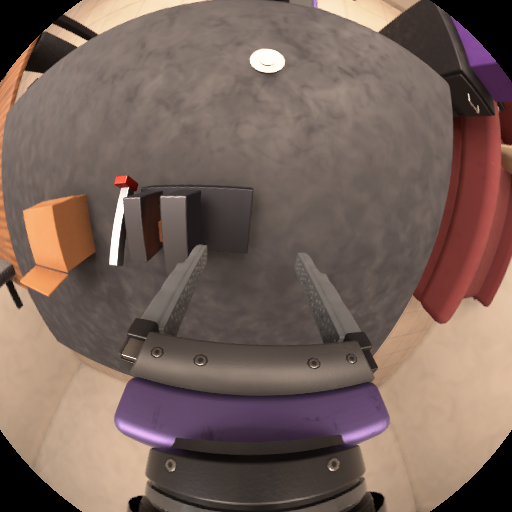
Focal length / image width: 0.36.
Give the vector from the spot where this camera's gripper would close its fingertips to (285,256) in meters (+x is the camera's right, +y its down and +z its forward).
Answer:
(0.051, 0.000, 0.131)

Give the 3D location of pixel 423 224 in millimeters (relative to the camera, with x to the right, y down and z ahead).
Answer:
(350, -66, 275)

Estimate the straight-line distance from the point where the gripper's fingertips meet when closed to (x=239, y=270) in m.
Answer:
0.144

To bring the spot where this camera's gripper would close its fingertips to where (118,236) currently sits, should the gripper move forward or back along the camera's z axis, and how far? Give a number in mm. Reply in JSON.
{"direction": "forward", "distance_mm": 24}

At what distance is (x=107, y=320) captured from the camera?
37.2cm

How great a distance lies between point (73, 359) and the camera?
6.397ft

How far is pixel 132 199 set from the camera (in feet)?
0.545

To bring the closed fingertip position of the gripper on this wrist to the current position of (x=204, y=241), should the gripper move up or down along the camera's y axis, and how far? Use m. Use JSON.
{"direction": "up", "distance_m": 0.021}

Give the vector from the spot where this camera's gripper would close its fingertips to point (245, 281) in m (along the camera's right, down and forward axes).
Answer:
(-0.014, 0.043, 0.150)

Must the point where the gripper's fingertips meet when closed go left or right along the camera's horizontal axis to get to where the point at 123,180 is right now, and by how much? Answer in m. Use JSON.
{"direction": "left", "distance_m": 0.165}

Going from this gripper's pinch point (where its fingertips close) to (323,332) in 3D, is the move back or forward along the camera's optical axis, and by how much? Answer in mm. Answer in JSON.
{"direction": "back", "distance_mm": 74}

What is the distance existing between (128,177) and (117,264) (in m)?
0.113

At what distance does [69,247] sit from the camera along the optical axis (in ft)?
0.682

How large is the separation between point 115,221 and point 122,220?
0.012 meters

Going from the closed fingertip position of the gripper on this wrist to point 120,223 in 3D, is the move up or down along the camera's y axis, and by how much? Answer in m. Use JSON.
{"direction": "up", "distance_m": 0.043}

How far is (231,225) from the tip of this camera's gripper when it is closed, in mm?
92

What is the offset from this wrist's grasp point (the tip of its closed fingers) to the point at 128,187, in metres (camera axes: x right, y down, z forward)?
(-0.166, -0.092, 0.028)

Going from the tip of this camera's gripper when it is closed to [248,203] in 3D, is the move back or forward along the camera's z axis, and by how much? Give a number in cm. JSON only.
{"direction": "forward", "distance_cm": 6.4}

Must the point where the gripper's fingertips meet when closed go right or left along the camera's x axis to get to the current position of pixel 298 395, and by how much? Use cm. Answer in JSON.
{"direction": "right", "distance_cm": 1.6}
